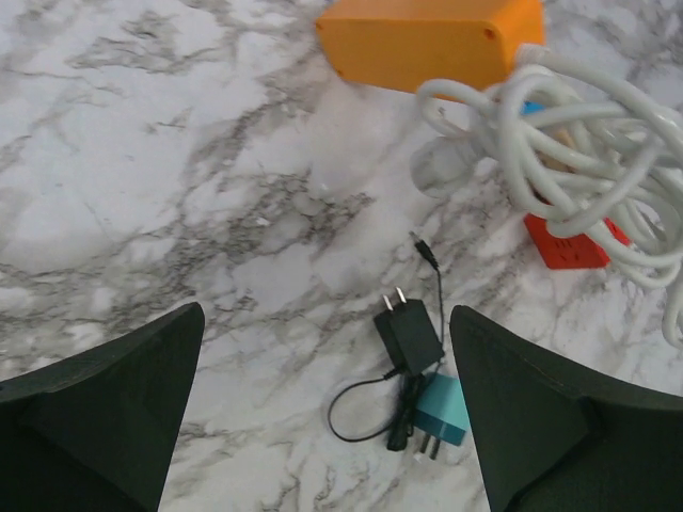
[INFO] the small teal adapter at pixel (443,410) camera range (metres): 0.30
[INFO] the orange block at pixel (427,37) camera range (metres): 0.23
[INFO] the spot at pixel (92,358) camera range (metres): 0.09
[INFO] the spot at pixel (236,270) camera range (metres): 0.29
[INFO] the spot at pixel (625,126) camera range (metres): 0.18
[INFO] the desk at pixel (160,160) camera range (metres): 0.27
